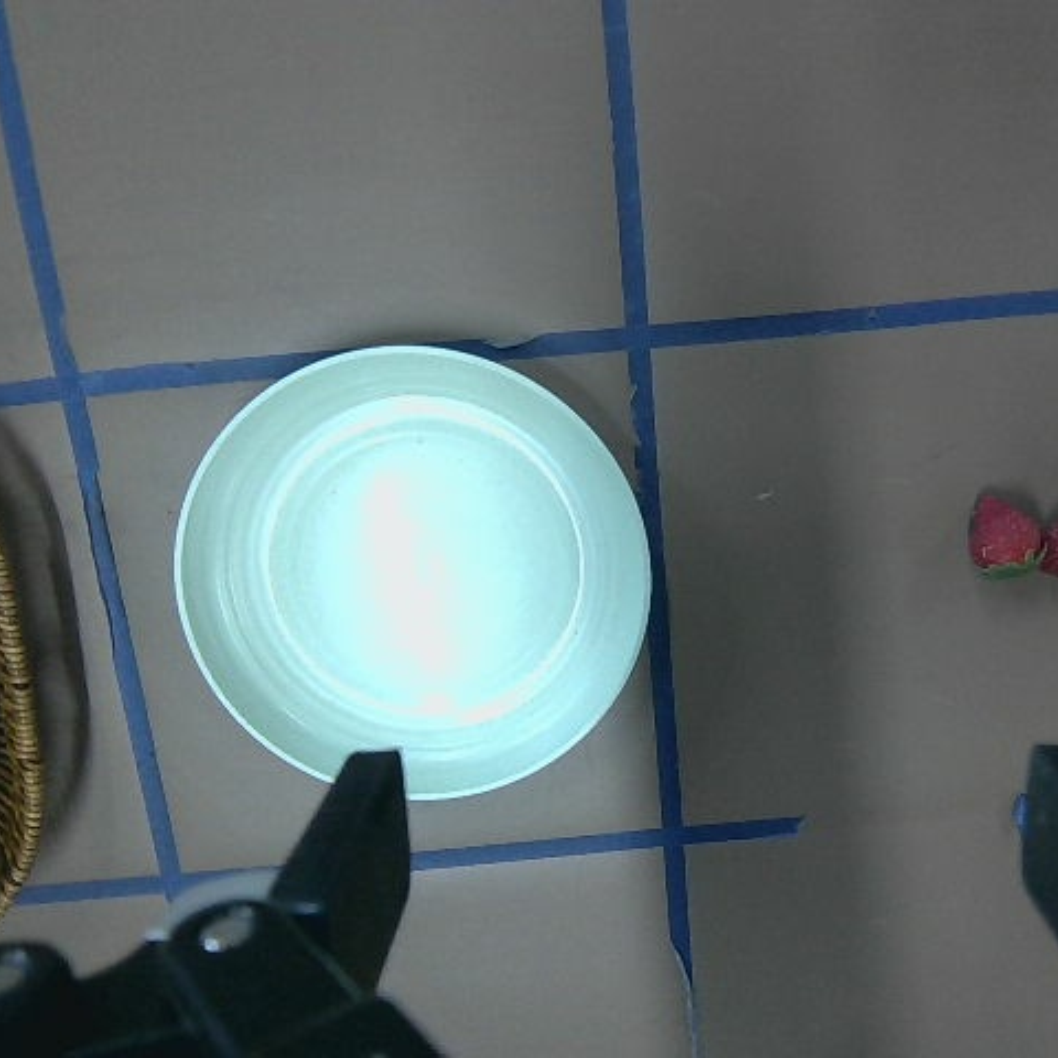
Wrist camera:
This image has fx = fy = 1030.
- viewer distance to the red strawberry near column 1006, row 538: 0.44 metres.
- depth at the plate near column 413, row 563: 0.45 metres.
- the red strawberry near column 1006, row 538 to the plate near column 413, row 563 straight line: 0.25 metres.
- width (the red strawberry near column 1006, row 538): 0.03 metres.
